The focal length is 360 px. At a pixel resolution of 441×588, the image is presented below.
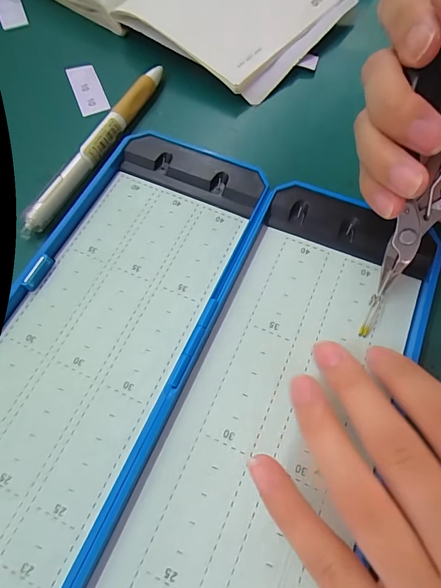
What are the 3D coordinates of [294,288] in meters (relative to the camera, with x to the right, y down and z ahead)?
(0.036, -0.003, 0.172)

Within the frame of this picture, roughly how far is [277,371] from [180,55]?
214 millimetres

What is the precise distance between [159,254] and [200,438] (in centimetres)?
8.9

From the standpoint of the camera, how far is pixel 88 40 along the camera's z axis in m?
0.282

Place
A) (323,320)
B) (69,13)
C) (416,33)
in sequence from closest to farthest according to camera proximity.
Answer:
(416,33), (323,320), (69,13)

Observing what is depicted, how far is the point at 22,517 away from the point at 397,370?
0.150 meters

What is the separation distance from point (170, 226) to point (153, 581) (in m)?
0.150

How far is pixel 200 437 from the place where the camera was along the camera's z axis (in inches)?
5.72

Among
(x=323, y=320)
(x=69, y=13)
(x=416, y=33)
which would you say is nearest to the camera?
(x=416, y=33)

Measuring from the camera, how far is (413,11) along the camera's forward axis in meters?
0.126

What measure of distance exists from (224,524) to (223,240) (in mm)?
124

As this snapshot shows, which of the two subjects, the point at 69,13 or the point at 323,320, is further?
the point at 69,13

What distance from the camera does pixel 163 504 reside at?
0.135 meters

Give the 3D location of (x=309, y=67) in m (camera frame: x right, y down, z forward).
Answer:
(0.060, -0.152, 0.240)

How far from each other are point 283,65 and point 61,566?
28.9 centimetres

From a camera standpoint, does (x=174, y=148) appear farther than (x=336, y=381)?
Yes

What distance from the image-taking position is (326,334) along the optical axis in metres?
0.162

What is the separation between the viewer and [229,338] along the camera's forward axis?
162 mm

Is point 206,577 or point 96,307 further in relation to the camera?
point 96,307

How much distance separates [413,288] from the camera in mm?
170

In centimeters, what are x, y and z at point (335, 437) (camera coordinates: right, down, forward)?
(3.7, 4.7, 11.6)

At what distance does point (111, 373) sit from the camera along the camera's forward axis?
0.513ft

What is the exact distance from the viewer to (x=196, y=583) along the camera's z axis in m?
0.125
